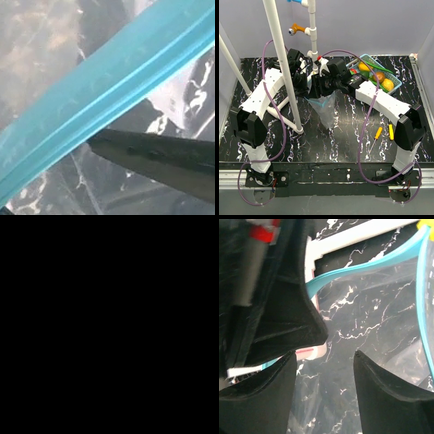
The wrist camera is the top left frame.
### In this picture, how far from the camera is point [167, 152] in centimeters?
The camera is 13.7 cm from point [167, 152].

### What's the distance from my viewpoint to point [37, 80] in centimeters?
Close to 37.7 cm.

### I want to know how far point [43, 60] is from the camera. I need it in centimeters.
Point [43, 60] sits about 36.8 cm away.

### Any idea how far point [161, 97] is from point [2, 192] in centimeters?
Best guess: 37.9 cm.

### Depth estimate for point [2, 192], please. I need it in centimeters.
It's roughly 9.5 cm from the lens.

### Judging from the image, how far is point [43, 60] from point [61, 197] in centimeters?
roughly 13.4 cm

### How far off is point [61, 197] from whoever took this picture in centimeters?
About 43.2 cm from the camera.

